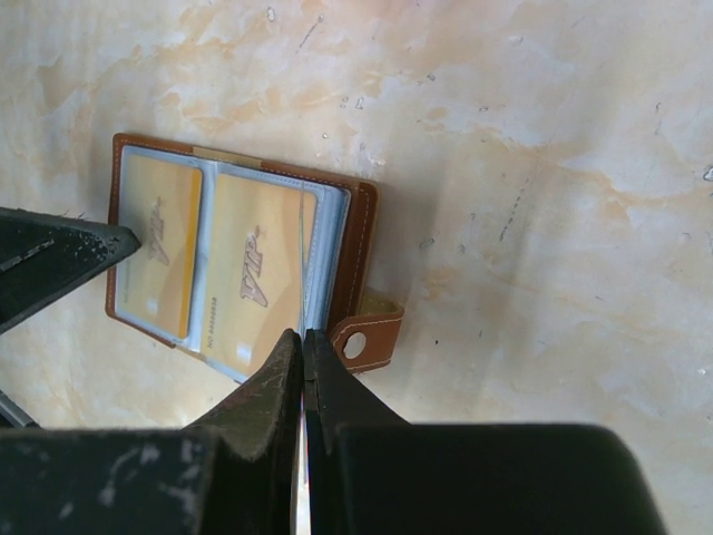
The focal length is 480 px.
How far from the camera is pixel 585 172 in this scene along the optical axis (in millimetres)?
151

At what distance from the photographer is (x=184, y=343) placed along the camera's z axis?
0.766 feet

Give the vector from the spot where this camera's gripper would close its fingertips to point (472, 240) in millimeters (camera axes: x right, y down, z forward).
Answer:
(55, -31, 22)

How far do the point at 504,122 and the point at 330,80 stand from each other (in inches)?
2.74

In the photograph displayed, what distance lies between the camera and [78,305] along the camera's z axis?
293 mm

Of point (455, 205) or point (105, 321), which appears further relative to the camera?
point (105, 321)

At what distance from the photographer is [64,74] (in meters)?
0.27

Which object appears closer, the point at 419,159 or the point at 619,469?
the point at 619,469

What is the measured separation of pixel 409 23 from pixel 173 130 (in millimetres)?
127

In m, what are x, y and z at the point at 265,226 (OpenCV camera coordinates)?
(-0.038, -0.017, 0.196)

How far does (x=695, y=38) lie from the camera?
135mm

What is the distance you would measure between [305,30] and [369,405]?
160mm

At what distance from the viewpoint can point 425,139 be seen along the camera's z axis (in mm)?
174

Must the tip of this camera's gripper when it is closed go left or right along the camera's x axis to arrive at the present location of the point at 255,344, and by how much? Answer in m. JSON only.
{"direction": "left", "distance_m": 0.028}

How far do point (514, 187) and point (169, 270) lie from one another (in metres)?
0.16

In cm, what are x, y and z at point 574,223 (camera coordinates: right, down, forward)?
(6.7, -1.4, 15.5)

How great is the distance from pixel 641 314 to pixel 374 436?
0.468 feet

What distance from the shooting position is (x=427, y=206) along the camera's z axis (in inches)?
6.94

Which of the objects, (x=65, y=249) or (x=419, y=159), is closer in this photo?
(x=419, y=159)

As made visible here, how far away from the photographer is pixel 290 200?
7.41 inches

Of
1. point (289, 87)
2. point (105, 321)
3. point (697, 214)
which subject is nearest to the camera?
point (697, 214)

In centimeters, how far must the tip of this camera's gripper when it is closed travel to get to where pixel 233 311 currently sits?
7.4

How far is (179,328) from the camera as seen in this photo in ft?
0.76

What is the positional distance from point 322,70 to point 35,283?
15.4 cm

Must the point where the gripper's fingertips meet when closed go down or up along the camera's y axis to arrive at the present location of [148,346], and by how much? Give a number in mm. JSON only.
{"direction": "down", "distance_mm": 23}

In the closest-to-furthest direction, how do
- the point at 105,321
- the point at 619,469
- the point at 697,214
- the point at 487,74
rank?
the point at 619,469 → the point at 697,214 → the point at 487,74 → the point at 105,321

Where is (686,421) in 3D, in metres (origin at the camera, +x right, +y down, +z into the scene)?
(0.096, 0.045, 0.147)
